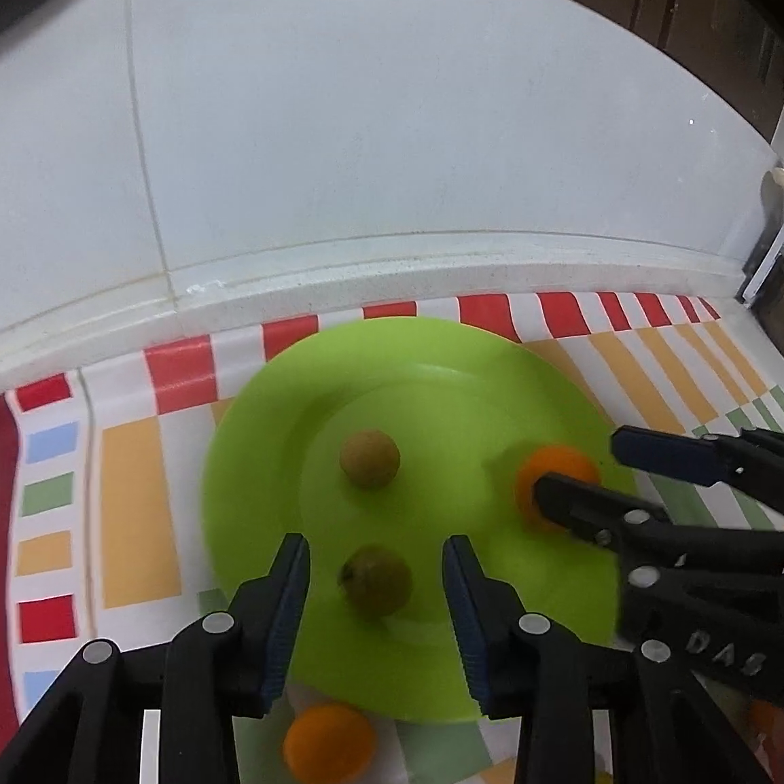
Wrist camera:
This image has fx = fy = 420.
true width of the dark green fruit at column 376, row 580: 27 mm.
breadth of the small brownish fruit at column 369, row 458: 28 mm.
nearer to lens (the dark green fruit at column 376, row 580 / the small orange fruit at column 329, row 744): The small orange fruit.
the lime-green plate vs the small brownish fruit at column 369, row 458 farther: The lime-green plate.
